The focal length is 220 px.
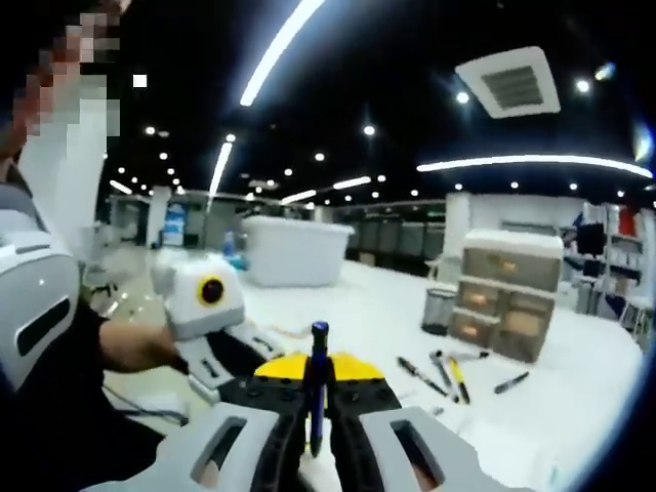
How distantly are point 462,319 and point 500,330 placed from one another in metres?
0.093

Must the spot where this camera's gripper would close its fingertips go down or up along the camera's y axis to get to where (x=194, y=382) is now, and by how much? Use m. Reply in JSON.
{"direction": "down", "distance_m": 0.038}

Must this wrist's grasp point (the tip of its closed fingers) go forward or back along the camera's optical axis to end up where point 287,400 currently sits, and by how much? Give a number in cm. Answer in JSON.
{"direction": "back", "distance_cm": 6.4}

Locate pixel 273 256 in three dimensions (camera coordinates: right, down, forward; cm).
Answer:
(-16.8, 1.0, 73.1)

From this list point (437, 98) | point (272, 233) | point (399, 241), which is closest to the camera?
point (272, 233)

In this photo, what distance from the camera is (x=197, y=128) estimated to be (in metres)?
3.040

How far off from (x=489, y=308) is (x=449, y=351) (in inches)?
4.58

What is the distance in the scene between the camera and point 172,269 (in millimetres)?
149

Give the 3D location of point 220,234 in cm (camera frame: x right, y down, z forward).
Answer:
(-291.0, -56.4, 576.0)

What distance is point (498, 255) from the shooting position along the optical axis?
31.1 centimetres

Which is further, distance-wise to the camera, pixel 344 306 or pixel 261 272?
pixel 261 272

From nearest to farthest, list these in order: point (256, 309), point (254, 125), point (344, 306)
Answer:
point (256, 309) < point (344, 306) < point (254, 125)

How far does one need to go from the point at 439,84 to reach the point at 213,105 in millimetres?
3107

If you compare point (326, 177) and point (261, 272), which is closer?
point (261, 272)

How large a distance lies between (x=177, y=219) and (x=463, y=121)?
7105 mm

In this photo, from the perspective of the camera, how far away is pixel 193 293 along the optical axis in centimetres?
15.1

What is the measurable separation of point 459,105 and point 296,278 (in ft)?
9.594

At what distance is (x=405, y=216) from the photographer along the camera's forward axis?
525.3cm

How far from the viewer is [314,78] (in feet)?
6.599

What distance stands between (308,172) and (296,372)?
571.3cm

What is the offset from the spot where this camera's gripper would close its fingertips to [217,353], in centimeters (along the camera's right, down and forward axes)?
(-10.5, 3.4, 3.7)

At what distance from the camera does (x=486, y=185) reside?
3.894 m

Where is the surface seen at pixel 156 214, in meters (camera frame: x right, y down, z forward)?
(-4.971, -1.173, 5.054)

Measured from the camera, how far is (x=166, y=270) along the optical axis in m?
0.149

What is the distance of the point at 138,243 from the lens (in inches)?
192.04

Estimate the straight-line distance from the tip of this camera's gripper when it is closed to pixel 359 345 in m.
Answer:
0.281
